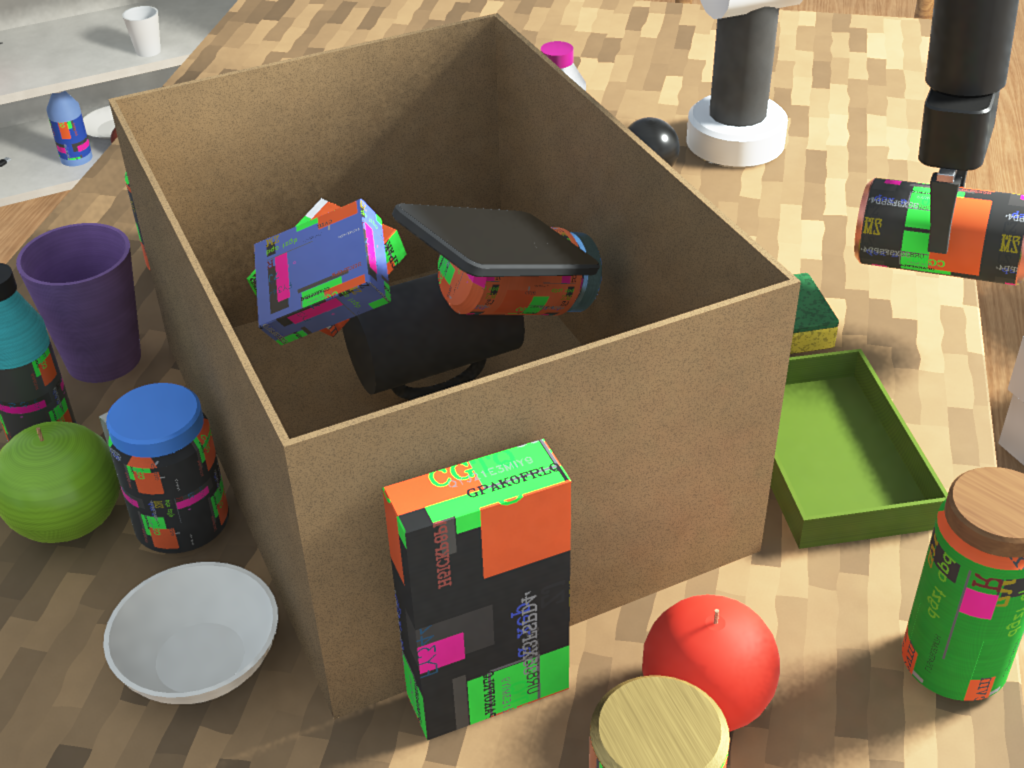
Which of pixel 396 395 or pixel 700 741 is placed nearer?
pixel 700 741

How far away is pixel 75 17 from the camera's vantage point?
2752 mm

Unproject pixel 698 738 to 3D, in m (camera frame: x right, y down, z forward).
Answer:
(0.088, 0.167, 0.607)

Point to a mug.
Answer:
(424, 340)

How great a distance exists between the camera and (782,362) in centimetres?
75.3

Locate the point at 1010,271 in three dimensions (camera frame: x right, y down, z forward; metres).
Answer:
(0.360, -0.081, 0.934)

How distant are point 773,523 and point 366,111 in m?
0.436

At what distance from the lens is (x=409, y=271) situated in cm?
110.2

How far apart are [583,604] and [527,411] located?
0.179 meters

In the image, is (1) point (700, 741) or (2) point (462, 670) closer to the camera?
(1) point (700, 741)

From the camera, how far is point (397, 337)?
89.0cm

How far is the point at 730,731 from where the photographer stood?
2.470 feet

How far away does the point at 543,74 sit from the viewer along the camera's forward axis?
943 mm

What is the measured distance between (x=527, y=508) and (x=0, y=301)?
1.367 feet

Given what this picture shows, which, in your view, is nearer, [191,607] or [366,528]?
[366,528]

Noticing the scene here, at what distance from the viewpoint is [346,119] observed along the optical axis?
3.246ft

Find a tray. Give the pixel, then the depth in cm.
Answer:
(848, 456), 92.4 cm

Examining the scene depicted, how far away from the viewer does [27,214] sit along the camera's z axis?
2.589 m

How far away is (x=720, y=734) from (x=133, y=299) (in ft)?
1.947
